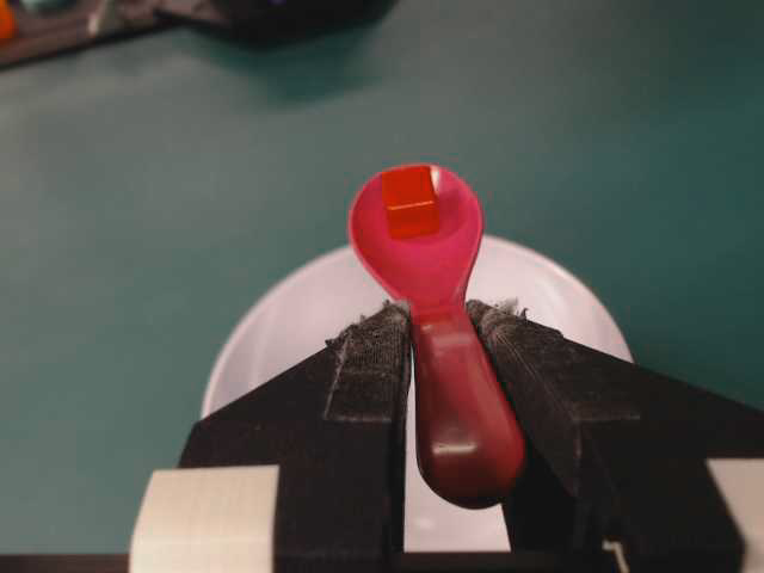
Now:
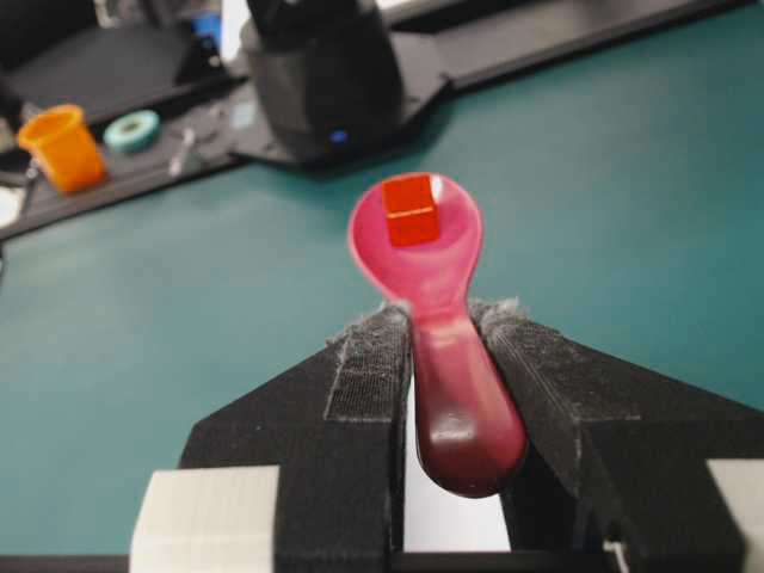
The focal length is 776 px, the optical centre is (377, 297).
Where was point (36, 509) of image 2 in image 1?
out of view
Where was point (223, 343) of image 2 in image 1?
[141, 218]
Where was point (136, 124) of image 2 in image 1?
out of view
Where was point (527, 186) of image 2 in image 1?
[482, 65]
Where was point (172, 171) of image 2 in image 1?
[90, 29]
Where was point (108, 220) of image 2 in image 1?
[16, 81]
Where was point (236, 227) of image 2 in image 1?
[161, 95]
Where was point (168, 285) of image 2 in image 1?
[82, 155]
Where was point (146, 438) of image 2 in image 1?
[50, 317]
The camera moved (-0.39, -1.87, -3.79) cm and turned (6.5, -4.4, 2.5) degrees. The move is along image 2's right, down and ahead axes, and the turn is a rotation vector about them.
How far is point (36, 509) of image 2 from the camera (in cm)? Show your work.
Same point in image 1: out of view, so can't triangulate
Estimated depth: about 45.3 cm
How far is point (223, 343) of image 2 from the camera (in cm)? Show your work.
Same point in image 1: (141, 218)
Lens distortion: small
Without the rotation = (141, 218) rotated by (-6.5, 4.4, -2.5) degrees = (204, 316)
Shift in y = 316 - 343 = -27 px
Pixels from centre = 316 - 297 = 19 px
Depth = (focal length * move down - pixels from centre * move ahead) / shift = (776 * (-1.87) - 19 * (-3.79)) / (-27) = (-1451.12 - (-72.01)) / (-27) = -1379.11 / (-27) = 51.1 cm
